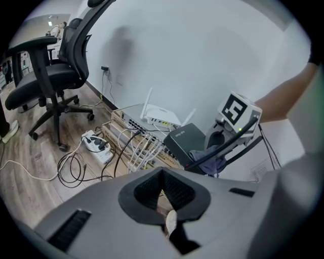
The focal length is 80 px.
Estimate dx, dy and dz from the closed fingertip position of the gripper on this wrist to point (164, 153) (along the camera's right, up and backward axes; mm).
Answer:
(4, -43, -193)

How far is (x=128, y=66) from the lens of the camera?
463mm

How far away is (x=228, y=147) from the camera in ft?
0.51

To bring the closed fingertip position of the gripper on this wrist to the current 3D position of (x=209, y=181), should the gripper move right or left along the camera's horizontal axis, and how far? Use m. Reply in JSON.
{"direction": "right", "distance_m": 0.036}

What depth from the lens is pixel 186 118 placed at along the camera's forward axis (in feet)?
1.18

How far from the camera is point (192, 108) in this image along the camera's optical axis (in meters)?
0.42

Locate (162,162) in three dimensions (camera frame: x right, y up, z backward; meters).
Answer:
(0.004, -0.150, -0.331)

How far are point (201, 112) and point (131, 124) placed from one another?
0.38 meters

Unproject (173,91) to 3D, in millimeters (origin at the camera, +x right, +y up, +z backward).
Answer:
(69, 226, -429)

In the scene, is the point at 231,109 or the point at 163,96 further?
the point at 163,96

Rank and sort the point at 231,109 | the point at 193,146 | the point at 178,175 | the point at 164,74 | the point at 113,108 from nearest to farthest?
the point at 178,175 < the point at 231,109 < the point at 193,146 < the point at 164,74 < the point at 113,108

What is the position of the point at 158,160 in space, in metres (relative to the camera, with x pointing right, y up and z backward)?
(-0.014, -0.144, -0.335)

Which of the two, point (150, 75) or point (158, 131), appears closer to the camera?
point (158, 131)

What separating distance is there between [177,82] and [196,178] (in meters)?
0.46

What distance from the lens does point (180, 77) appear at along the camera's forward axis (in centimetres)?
37.4

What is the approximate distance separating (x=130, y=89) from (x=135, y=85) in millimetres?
57

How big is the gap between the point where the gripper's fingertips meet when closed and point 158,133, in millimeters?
186

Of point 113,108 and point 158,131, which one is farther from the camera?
point 113,108

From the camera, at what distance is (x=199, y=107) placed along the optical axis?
403 millimetres

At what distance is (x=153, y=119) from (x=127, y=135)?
0.501 feet

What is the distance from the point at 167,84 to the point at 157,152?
0.39 meters

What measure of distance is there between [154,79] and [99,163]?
2.135 feet

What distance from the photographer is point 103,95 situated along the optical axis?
2.433 feet

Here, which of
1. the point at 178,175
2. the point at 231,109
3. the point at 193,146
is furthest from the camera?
the point at 193,146

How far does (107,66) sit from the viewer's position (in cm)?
53.8

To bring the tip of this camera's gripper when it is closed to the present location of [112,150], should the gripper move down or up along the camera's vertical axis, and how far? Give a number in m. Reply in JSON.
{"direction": "down", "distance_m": 0.072}

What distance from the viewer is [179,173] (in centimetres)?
8.5
